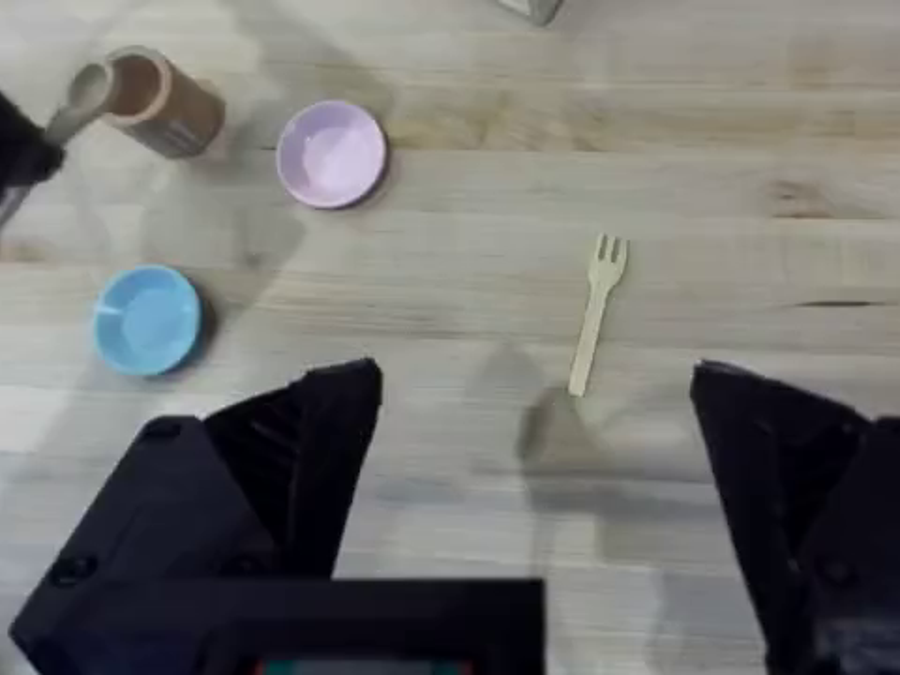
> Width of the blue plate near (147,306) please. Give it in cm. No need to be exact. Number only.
8
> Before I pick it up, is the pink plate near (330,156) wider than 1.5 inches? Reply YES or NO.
YES
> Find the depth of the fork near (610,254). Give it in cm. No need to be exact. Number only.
47
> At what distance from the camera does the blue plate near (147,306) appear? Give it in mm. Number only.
489
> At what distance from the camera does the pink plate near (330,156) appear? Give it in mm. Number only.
493
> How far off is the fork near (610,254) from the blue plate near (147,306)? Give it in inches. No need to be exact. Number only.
13
